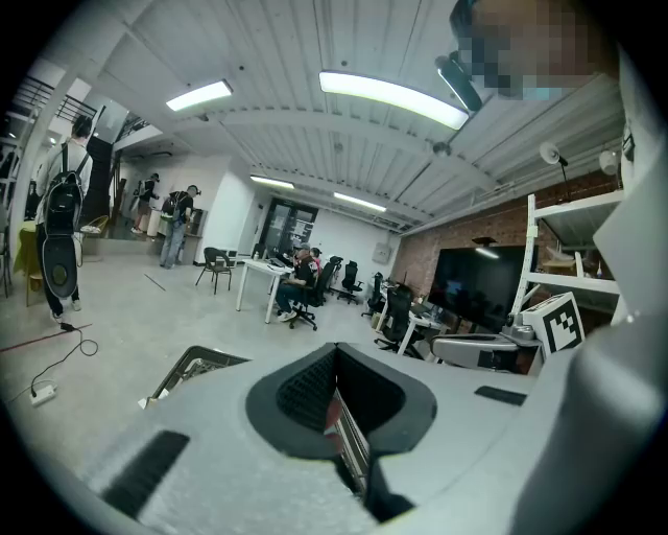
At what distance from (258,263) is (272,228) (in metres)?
2.956

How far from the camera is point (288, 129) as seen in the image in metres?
1.984

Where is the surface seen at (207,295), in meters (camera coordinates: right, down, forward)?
(-1.981, 0.464, 2.076)

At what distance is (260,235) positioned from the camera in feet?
16.066

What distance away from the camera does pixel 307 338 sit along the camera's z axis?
6.569 feet

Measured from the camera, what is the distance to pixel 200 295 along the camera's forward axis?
6.535ft

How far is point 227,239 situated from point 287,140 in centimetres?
295.2

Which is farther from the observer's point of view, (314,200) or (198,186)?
(314,200)

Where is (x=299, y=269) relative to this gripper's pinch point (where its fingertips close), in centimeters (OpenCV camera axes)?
(-50.2, -0.6, 215.2)

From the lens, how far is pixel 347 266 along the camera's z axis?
4571mm

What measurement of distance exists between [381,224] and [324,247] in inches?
71.36

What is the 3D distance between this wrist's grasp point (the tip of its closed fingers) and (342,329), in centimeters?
270.1

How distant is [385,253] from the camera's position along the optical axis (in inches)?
175.16

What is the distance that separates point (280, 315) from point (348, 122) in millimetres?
2818

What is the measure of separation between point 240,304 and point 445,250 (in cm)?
285.5

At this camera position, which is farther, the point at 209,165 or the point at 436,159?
the point at 209,165

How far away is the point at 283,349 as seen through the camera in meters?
1.609

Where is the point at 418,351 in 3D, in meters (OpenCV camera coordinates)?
(1.429, 1.444, 2.266)

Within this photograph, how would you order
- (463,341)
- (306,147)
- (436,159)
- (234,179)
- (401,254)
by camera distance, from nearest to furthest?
(463,341) → (436,159) → (306,147) → (234,179) → (401,254)

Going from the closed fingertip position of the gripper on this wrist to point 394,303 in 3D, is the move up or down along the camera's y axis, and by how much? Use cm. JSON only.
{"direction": "down", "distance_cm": 45.8}

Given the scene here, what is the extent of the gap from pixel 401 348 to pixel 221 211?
4601 mm

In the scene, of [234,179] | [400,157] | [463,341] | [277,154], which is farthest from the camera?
[234,179]

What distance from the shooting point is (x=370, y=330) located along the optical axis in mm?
2887

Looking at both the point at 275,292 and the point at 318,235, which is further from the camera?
the point at 318,235

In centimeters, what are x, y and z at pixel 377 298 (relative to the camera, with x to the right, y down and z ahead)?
(98.2, 72.1, 336.9)

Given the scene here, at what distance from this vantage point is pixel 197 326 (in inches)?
53.68

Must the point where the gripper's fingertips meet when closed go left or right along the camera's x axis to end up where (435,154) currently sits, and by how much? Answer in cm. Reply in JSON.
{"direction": "right", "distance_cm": 102.7}
